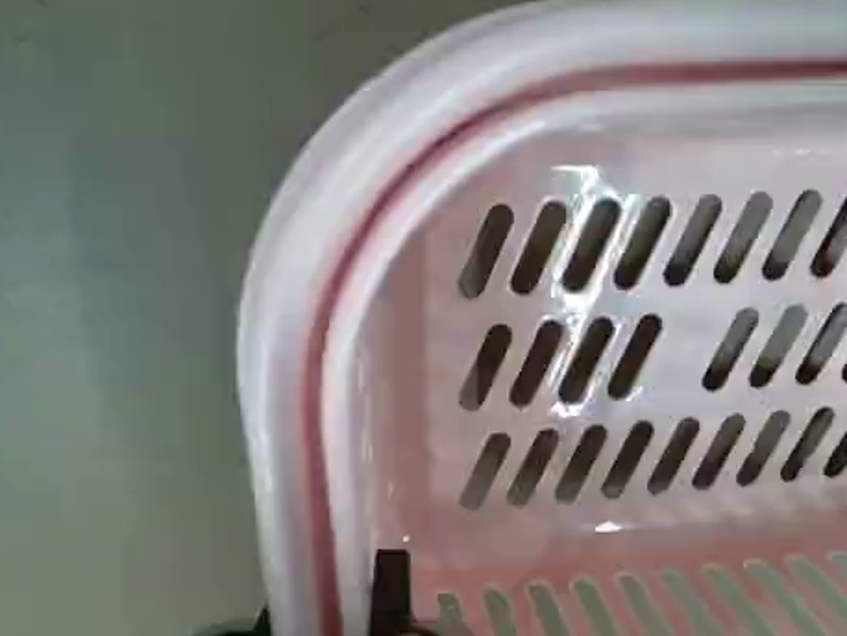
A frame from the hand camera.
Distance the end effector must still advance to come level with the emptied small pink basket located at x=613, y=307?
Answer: Around 10.0 centimeters to go.
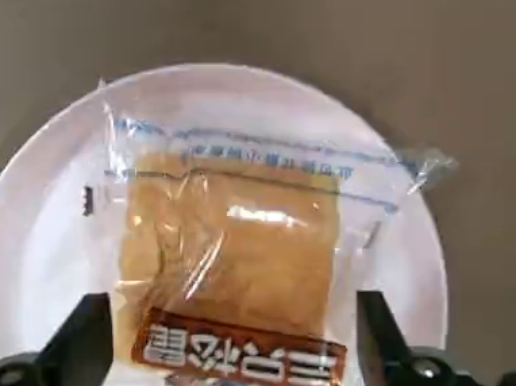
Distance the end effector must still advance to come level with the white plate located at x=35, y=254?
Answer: Around 5.2 centimeters to go.
